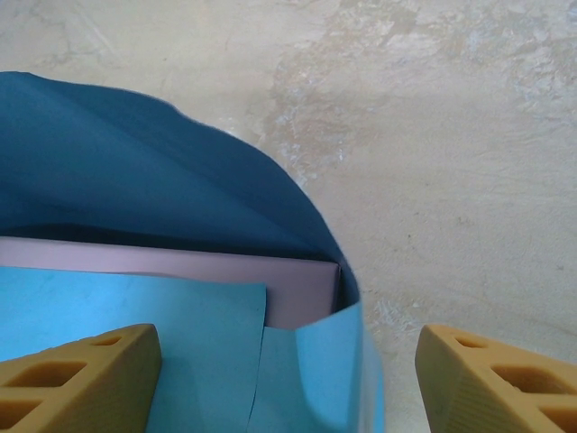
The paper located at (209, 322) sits 0.9 inches from the gripper's fingertips.
